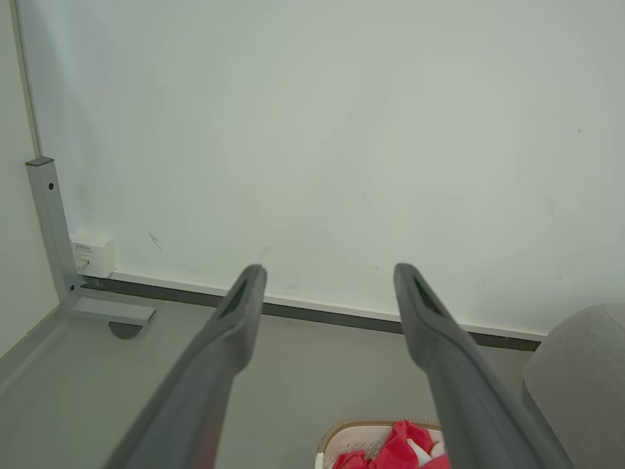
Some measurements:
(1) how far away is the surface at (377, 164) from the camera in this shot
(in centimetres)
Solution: roughly 68.0 centimeters
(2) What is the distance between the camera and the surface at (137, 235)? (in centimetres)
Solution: roughly 77.3 centimeters
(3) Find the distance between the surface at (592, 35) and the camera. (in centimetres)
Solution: roughly 55.9 centimeters
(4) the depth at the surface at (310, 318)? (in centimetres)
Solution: roughly 85.6 centimeters
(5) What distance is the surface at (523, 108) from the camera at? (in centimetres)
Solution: roughly 62.1 centimeters
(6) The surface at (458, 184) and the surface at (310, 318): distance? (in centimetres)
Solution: roughly 50.0 centimeters
